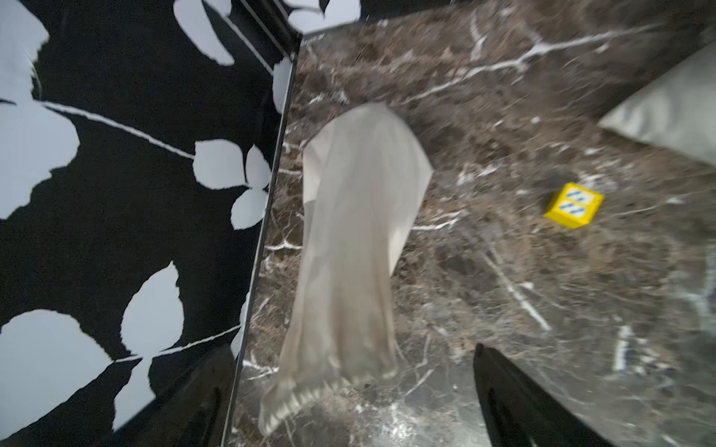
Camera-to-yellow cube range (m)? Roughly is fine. 0.23
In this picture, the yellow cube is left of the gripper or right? right
